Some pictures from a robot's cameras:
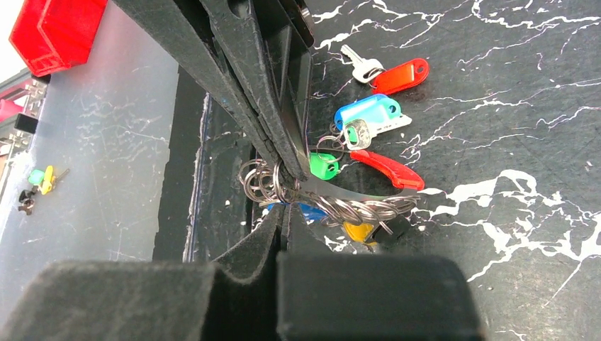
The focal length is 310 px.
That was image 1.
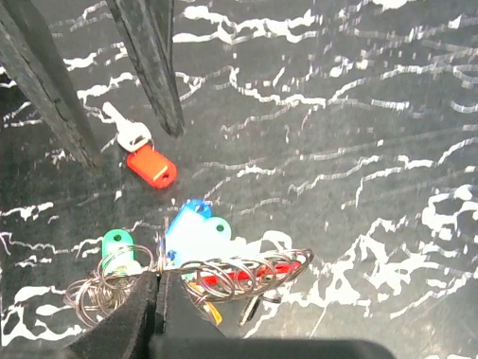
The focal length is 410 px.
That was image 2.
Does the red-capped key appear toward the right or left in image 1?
Right
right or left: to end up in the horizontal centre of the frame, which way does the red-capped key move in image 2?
Right
